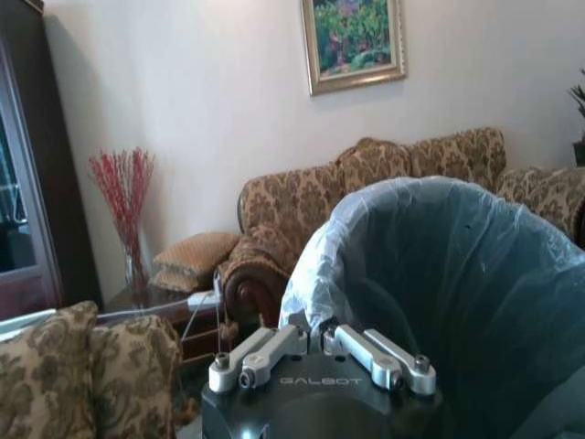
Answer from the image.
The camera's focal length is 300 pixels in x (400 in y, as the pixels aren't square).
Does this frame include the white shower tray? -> nope
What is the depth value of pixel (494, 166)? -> Estimated at 2.27 meters.
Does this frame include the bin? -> yep
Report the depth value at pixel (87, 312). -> Depth: 0.92 meters.
